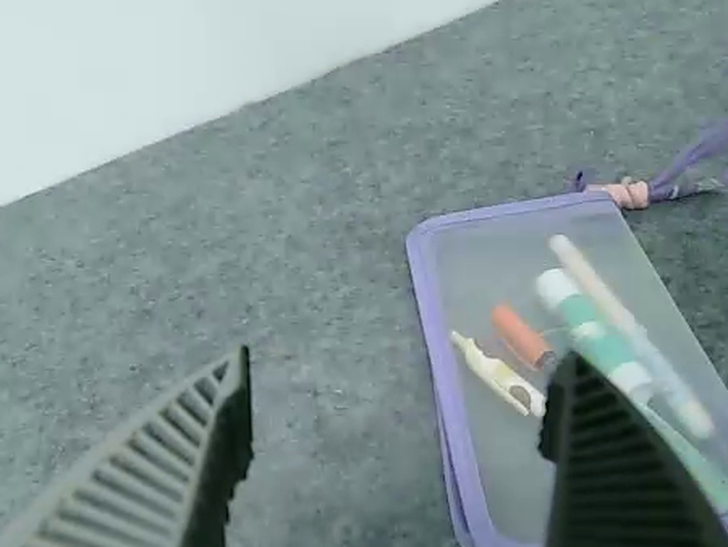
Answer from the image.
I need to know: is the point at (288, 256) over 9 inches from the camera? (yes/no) Yes.
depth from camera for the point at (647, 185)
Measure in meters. I'd estimate 0.476 meters.
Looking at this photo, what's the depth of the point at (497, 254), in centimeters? The camera is 44.2 centimeters from the point at (497, 254).
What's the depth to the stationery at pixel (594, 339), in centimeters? It's roughly 37.7 centimeters from the lens.
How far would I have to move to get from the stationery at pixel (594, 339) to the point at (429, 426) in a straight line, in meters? 0.095 meters or so.
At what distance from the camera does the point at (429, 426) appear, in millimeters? Roughly 360 millimeters.
